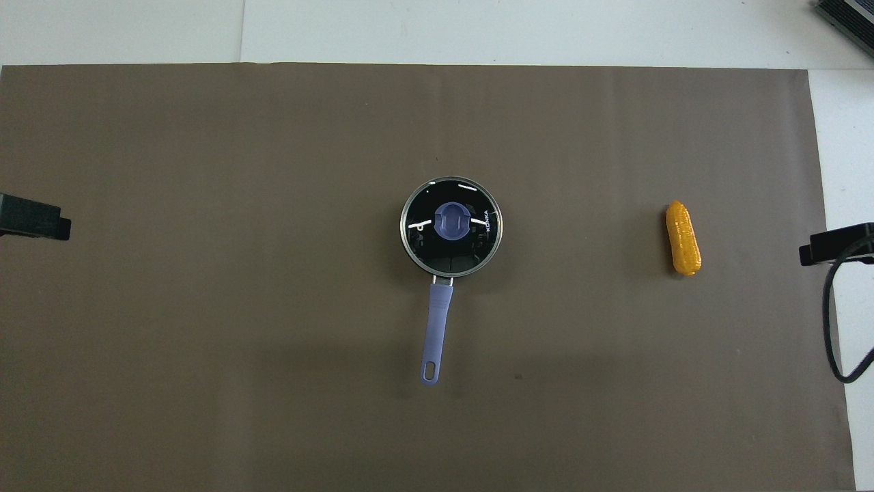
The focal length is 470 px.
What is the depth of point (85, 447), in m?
0.82
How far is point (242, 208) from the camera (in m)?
0.89
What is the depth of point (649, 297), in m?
0.87
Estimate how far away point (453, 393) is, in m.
0.85
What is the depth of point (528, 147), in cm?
90.9
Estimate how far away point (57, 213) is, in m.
0.42
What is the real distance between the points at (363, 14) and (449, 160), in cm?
35.4
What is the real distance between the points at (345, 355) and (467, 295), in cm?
24.8
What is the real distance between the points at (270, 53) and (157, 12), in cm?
25.2
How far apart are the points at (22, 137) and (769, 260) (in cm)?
144.6
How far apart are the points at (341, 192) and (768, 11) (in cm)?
94.8
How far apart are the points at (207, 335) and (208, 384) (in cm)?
8.5
